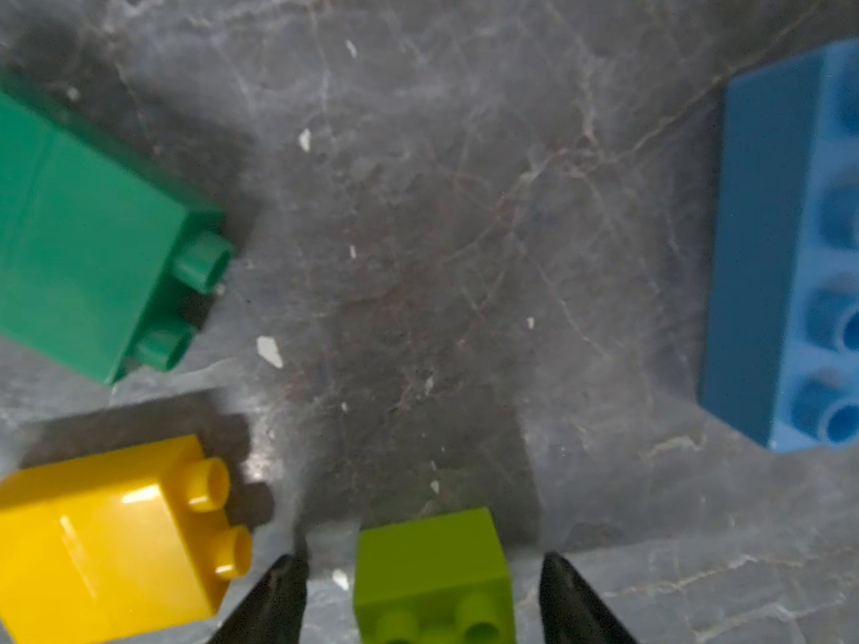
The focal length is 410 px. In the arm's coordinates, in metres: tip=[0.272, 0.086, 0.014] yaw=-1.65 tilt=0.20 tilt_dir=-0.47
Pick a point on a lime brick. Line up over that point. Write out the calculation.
Lime brick: pixel (434, 581)
Where the gripper would land: (430, 573)
Offset right in the image ≈ 0.000 m
Offset up in the image ≈ 0.009 m
Image right, in the arm's axes = (cos(yaw), sin(yaw)) = (cos(-1.65), sin(-1.65)) = (-0.079, -0.997)
Image up, in the arm's axes = (-sin(yaw), cos(yaw)) = (0.997, -0.079)
Move = offset right · image right + offset up · image up = 0.000 · (-0.079, -0.997) + 0.009 · (0.997, -0.079) = (0.009, -0.001) m
New position = tip + move = (0.272, 0.086) + (0.009, -0.001) = (0.281, 0.085) m
Distance to move = √(0.009² + (-0.001)²) = 0.009 m
Already lined up (within 0.02 m)? 0.009 < 0.02, so yes
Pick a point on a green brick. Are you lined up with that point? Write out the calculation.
Green brick: pixel (23, 209)
Where the gripper would land: (430, 573)
Offset right in the image ≈ -0.060 m
Offset up in the image ≈ 0.075 m
Image right, in the arm's axes = (cos(yaw), sin(yaw)) = (cos(-1.65), sin(-1.65)) = (-0.079, -0.997)
Image up, in the arm's axes = (-sin(yaw), cos(yaw)) = (0.997, -0.079)
Move = offset right · image right + offset up · image up = -0.060 · (-0.079, -0.997) + 0.075 · (0.997, -0.079) = (0.080, 0.054) m
New position = tip + move = (0.272, 0.086) + (0.080, 0.054) = (0.352, 0.140) m
Distance to move = √(0.080² + 0.054²) = 0.097 m
Lined up (within 0.02 m)? 0.097 ≥ 0.02, so no
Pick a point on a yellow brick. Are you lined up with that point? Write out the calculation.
Yellow brick: pixel (99, 544)
Where the gripper would land: (430, 573)
Offset right in the image ≈ -0.062 m
Offset up in the image ≈ 0.020 m
Image right, in the arm's axes = (cos(yaw), sin(yaw)) = (cos(-1.65), sin(-1.65)) = (-0.079, -0.997)
Image up, in the arm's axes = (-sin(yaw), cos(yaw)) = (0.997, -0.079)
Move = offset right · image right + offset up · image up = -0.062 · (-0.079, -0.997) + 0.020 · (0.997, -0.079) = (0.025, 0.060) m
New position = tip + move = (0.272, 0.086) + (0.025, 0.060) = (0.297, 0.146) m
Distance to move = √(0.025² + 0.060²) = 0.065 m
Lined up (within 0.02 m)? 0.065 ≥ 0.02, so no
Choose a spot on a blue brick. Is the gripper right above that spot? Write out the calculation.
Blue brick: pixel (850, 241)
Where the gripper would land: (430, 573)
Offset right in the image ≈ 0.062 m
Offset up in the image ≈ 0.072 m
Image right, in the arm's axes = (cos(yaw), sin(yaw)) = (cos(-1.65), sin(-1.65)) = (-0.079, -0.997)
Image up, in the arm's axes = (-sin(yaw), cos(yaw)) = (0.997, -0.079)
Move = offset right · image right + offset up · image up = 0.062 · (-0.079, -0.997) + 0.072 · (0.997, -0.079) = (0.067, -0.068) m
New position = tip + move = (0.272, 0.086) + (0.067, -0.068) = (0.339, 0.018) m
Distance to move = √(0.067² + (-0.068)²) = 0.095 m
Lined up (within 0.02 m)? 0.095 ≥ 0.02, so no
